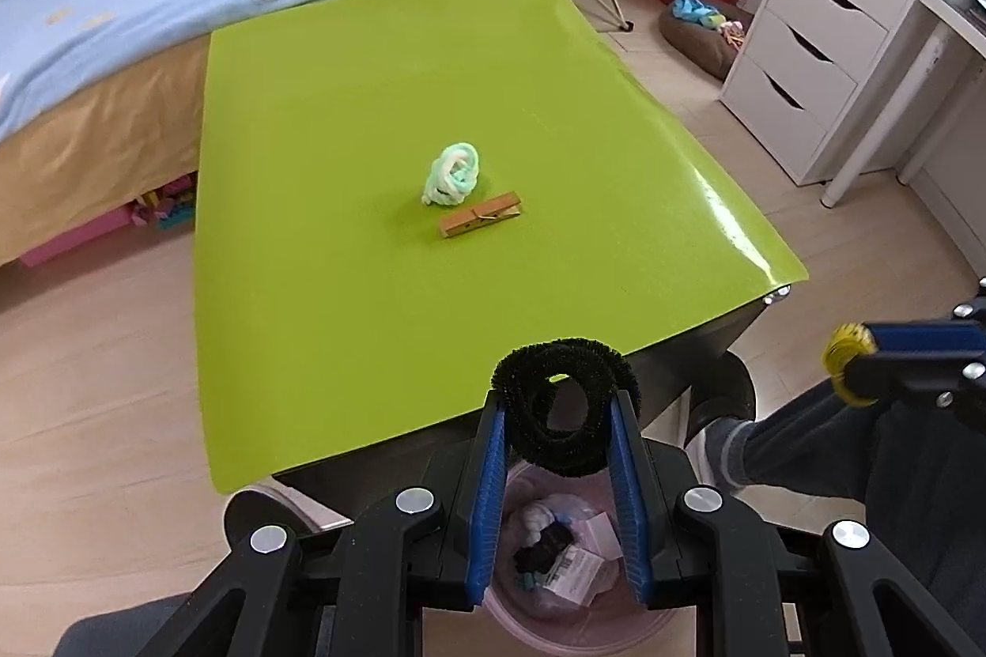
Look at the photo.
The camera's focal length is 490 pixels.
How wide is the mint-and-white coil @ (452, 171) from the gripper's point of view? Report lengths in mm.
It measures about 35 mm.
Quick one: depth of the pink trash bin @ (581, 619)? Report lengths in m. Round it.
The depth is 0.47 m.
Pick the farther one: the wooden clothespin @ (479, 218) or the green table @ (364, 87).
The green table is deeper.
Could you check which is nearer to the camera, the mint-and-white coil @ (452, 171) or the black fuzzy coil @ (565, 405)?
The black fuzzy coil, I think.
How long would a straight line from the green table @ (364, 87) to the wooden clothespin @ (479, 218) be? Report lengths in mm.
That's roughly 215 mm.
